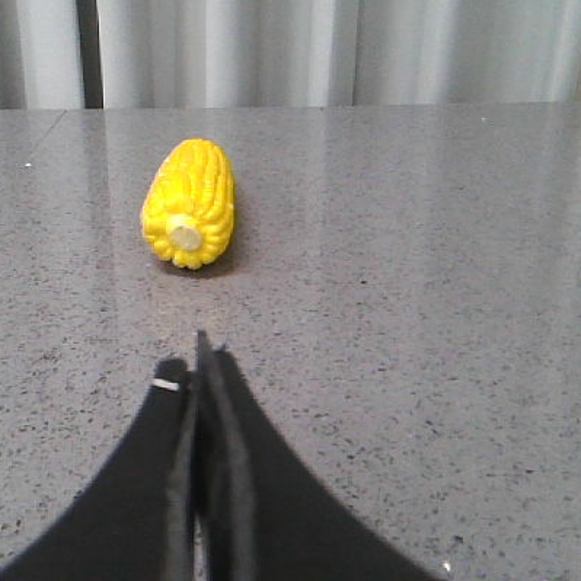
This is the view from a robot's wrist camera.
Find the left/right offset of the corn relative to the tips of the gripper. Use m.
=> 0.004 meters to the left
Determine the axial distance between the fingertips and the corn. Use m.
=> 0.260 meters
